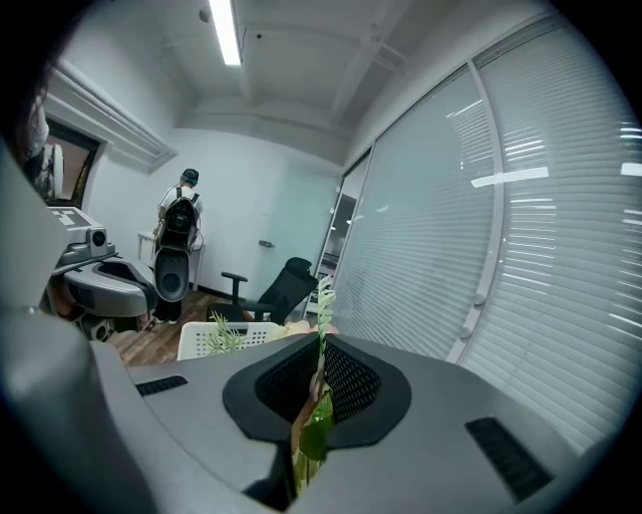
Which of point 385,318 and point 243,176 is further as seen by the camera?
point 243,176

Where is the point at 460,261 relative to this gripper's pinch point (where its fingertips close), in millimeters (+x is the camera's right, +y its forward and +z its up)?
(439, 273, 47)

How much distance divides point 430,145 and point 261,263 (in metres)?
2.214

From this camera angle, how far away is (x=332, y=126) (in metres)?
2.051

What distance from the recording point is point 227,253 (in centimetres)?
199.7

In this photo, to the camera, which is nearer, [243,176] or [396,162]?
[396,162]

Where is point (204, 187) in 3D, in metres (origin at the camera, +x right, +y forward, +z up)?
(-1.763, 1.780, 1.072)

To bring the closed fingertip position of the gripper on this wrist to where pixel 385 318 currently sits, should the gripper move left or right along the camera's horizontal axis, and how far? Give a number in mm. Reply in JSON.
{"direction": "right", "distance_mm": 292}

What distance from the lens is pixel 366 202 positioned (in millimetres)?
1157

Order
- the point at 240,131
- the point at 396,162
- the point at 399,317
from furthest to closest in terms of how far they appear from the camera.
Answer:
the point at 240,131 → the point at 396,162 → the point at 399,317

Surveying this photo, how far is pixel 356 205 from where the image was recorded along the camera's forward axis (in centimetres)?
134.2

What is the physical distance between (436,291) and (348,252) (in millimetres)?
850

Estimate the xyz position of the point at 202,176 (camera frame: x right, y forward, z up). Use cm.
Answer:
(-181.2, 174.2, 124.9)

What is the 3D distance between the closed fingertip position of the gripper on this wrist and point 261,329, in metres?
0.378

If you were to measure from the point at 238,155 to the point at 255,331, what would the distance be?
249.8cm

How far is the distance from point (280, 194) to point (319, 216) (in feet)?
2.144

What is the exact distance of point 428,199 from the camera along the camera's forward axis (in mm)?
556

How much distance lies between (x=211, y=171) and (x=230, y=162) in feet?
1.054

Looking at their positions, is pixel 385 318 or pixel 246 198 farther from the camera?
pixel 246 198

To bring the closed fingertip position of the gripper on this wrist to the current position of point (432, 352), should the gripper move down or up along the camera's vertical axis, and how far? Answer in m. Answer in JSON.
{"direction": "down", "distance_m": 0.244}

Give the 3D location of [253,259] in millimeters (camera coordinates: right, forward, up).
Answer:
(-1013, 2081, 0)

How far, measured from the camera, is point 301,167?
2.036m

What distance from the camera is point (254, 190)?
1949 millimetres

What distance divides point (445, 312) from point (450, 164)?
58.2 centimetres

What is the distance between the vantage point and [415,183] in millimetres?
651

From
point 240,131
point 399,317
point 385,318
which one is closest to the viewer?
point 399,317

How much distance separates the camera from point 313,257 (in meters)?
2.256
